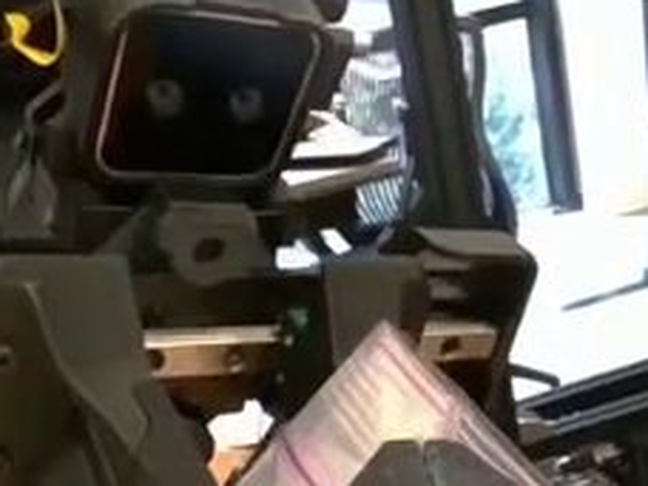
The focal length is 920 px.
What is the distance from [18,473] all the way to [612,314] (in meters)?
2.816

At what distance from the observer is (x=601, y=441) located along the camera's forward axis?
72.7 cm

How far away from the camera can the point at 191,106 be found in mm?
203

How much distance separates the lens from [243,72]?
20.1cm

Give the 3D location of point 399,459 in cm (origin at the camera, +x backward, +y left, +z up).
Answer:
(-9.6, -0.8, -2.3)

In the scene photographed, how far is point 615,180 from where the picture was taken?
3529 mm

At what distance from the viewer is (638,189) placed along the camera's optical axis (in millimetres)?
3514

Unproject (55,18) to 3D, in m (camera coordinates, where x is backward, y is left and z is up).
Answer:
(-0.237, 0.067, 0.056)

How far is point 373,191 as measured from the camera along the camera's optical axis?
108.0 cm

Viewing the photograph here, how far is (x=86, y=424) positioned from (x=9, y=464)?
2.0 cm

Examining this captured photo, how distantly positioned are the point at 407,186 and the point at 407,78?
0.258 feet

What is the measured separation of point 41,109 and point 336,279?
0.327ft

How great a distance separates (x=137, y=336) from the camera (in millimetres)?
177

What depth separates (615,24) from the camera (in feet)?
10.986

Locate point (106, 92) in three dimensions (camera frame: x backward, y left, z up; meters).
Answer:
(-0.195, 0.045, 0.031)

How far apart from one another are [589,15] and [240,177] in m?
3.400

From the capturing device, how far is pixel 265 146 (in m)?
0.217

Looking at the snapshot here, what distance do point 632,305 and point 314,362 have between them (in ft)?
9.225
